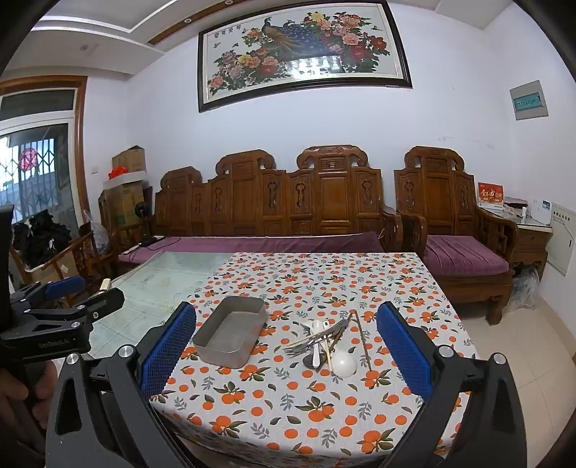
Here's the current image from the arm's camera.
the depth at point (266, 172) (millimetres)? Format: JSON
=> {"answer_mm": 1668}
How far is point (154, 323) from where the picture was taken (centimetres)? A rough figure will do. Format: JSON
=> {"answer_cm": 56}
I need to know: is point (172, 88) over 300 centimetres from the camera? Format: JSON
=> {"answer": false}
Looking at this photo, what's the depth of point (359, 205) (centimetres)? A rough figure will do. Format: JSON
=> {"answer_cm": 151}
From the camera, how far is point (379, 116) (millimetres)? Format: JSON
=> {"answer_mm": 1344}
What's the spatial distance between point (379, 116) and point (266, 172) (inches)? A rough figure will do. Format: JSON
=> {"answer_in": 39}
